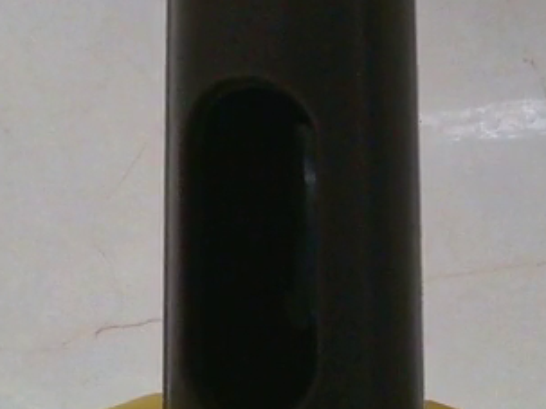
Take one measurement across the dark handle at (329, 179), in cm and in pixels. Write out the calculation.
Real size ≈ 2.0 cm
Opposite edges: (168, 179), (417, 179)
Size in pixels = 417 - 168 = 249 px
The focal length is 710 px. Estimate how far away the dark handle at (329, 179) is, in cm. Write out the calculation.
Depth = focal length · real size / size in pixels = 710 · 2.0 / 249 = 5.7 cm
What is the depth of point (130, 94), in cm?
19.6
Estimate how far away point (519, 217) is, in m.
0.176
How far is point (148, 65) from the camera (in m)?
0.189
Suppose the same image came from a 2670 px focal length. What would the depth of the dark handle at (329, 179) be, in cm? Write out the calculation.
Depth = focal length · real size / size in pixels = 2670 · 2.0 / 249 = 21.4 cm
